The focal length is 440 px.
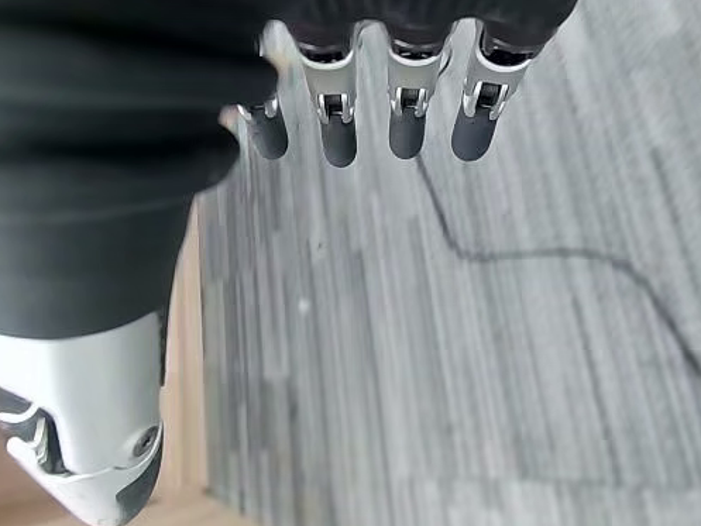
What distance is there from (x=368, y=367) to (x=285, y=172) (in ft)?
1.50

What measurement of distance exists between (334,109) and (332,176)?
749 mm

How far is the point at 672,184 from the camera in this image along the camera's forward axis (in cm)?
56.3

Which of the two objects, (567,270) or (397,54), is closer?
(397,54)

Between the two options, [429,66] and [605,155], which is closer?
[429,66]

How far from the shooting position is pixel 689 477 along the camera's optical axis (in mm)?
517

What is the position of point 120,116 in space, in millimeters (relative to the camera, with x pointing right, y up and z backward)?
(-24, 15, -45)

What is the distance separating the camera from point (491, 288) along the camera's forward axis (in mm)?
671

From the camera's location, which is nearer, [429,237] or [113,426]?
[113,426]

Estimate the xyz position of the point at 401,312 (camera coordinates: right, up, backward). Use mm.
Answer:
(83, -83, -753)

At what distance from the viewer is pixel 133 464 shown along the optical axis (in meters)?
0.07

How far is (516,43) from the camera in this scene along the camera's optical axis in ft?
0.34

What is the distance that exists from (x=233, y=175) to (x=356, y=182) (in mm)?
383

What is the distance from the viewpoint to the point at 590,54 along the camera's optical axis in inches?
25.07

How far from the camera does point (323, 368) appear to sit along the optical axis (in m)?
0.83

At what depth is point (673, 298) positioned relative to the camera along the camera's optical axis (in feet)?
1.80

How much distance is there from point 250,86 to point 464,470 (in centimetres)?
69.9

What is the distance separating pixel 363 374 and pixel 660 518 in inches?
16.69

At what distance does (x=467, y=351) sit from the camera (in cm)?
67.8

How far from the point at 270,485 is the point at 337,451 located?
7.33 inches

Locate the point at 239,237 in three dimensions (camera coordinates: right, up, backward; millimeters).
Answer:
(-264, 60, -1034)

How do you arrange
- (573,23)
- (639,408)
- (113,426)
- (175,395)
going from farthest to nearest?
(175,395) > (573,23) > (639,408) > (113,426)

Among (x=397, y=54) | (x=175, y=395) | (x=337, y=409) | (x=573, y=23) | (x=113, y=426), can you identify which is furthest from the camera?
(x=175, y=395)
